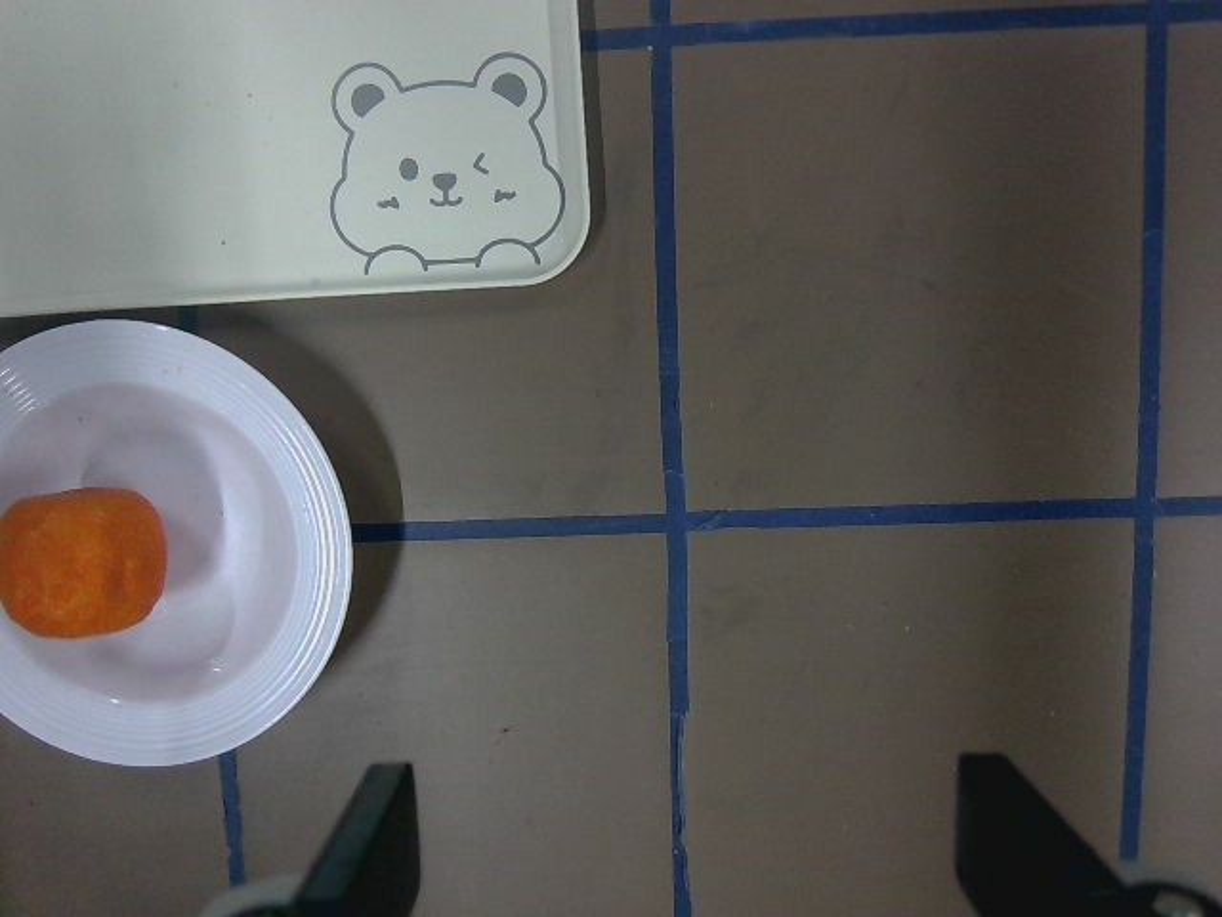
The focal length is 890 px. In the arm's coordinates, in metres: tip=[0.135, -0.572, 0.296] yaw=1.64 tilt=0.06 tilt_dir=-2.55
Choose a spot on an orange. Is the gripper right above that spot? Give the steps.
Orange: at (83, 553)
Going straight down, the gripper lands at: (658, 537)
Offset right in the picture ≈ -0.259 m
Offset up in the picture ≈ 0.007 m
Picture right, in the arm's axes = (cos(yaw), sin(yaw)) = (cos(1.64), sin(1.64)) = (-0.069, 0.998)
Picture up, in the arm's axes = (-sin(yaw), cos(yaw)) = (-0.998, -0.069)
Move = offset right × picture right + offset up × picture up = -0.259 × (-0.069, 0.998) + 0.007 × (-0.998, -0.069) = (0.011, -0.259) m
Target = tip + move = (0.135, -0.572) + (0.011, -0.259) = (0.146, -0.831) m
Length of the move = √(0.011² + (-0.259)²) = 0.259 m
Lined up (within 0.02 m)? 0.259 ≥ 0.02, so no
